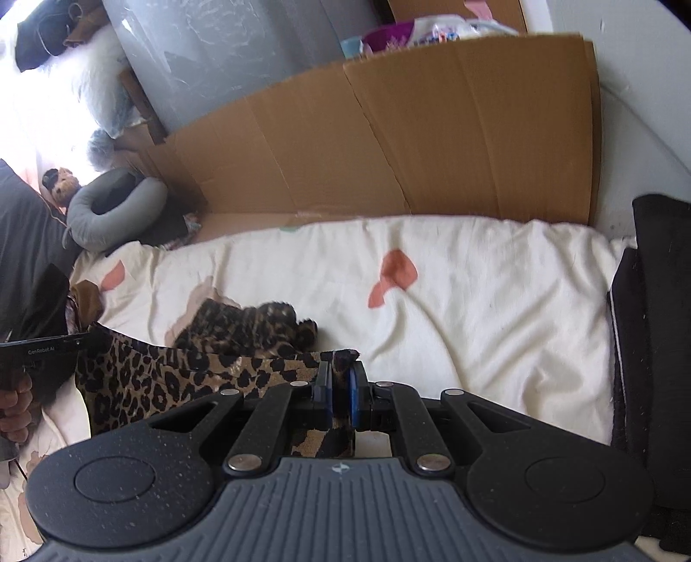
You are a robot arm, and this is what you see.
the surface at [532, 193] depth value ... 27.9 cm.
the surface at [511, 186] depth value ... 28.9 cm.
the surface at [481, 389] depth value ... 20.9 cm.
the surface at [491, 366] depth value ... 21.8 cm.
the surface at [444, 371] depth value ... 22.8 cm.
the surface at [150, 55] depth value ... 42.8 cm.
depth at the surface at [536, 277] ... 23.8 cm.
